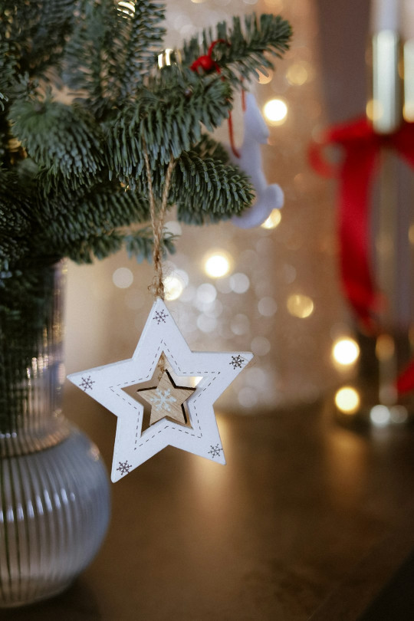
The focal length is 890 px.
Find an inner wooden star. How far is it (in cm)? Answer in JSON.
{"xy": [167, 399], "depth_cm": 45.5}
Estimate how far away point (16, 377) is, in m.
0.488
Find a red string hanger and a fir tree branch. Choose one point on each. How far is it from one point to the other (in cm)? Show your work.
Red string hanger: at (215, 67), depth ≈ 44.1 cm
Fir tree branch: at (165, 121), depth ≈ 41.6 cm
Offset across the image ≈ 4.0 cm
Depth offset = 44.1 - 41.6 = 2.5 cm
Total distance = sqrt(offset across the image^2 + depth offset^2) = sqrt(4.0^2 + 2.5^2) = 4.7 cm
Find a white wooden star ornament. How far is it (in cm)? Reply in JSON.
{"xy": [163, 395], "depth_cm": 45.4}
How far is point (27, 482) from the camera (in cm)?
47.8
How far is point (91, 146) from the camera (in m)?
0.425
